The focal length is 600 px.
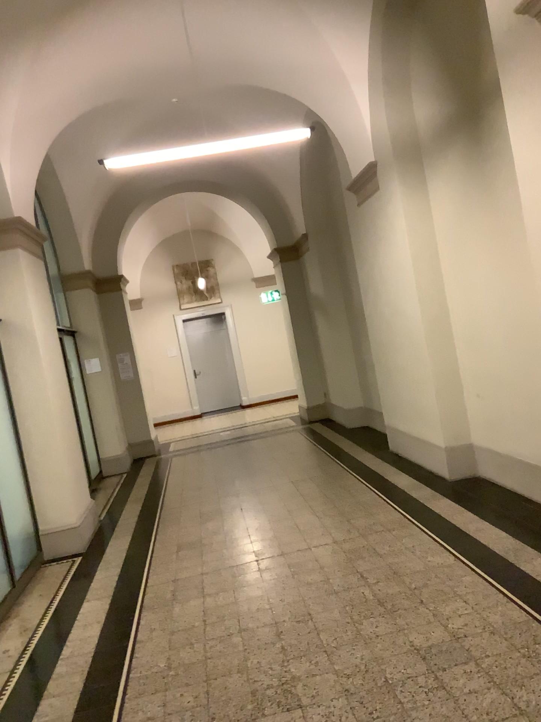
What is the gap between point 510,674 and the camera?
253cm

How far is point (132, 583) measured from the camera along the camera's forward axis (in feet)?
13.9

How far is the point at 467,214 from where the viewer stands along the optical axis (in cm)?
460

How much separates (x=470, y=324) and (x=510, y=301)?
535 mm

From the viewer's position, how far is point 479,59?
4.00m

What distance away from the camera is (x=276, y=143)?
171 inches

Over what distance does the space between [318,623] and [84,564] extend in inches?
96.3

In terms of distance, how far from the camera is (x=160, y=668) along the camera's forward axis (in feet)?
10.0

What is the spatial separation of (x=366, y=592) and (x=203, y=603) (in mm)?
1017

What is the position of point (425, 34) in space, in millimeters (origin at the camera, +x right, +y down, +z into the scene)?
(1182, -2413, 4547)

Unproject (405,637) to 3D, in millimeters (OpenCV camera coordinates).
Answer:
(666, 1385, 2932)

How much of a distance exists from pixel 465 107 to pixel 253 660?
386 cm

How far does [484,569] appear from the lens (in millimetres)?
3488

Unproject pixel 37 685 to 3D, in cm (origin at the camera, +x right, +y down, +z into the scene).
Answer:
(-121, 173, 313)

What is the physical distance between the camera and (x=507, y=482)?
15.8 ft

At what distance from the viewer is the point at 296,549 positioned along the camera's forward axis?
14.2 feet
